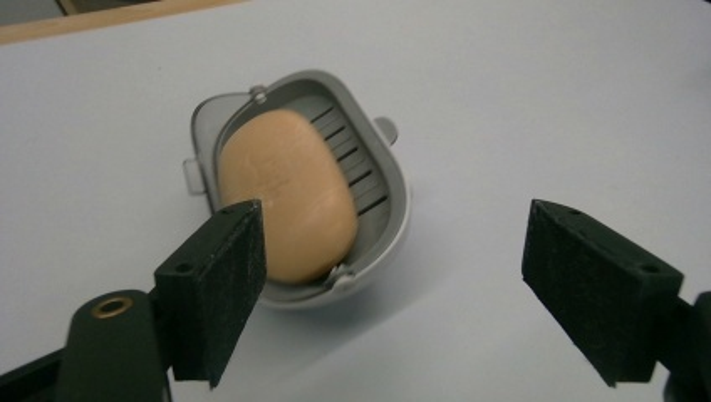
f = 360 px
**Question:** Please determine whether the spot at pixel 215,30 is closer to the camera than the soap dish at 381,226. Reply YES or NO.
**Answer:** NO

**Question:** Is the spot at pixel 356,203 nearer to the point the photo was taken from than the spot at pixel 478,143? Reply YES or NO.
**Answer:** YES

**Question:** Looking at this photo, what's the depth of the spot at pixel 326,39? I need it in millimetres. Tell me briefly.
**Answer:** About 327 millimeters.

**Question:** Say the depth of the spot at pixel 304,29. I need it in millimetres. Tell me briefly.
**Answer:** The spot at pixel 304,29 sits about 335 millimeters away.

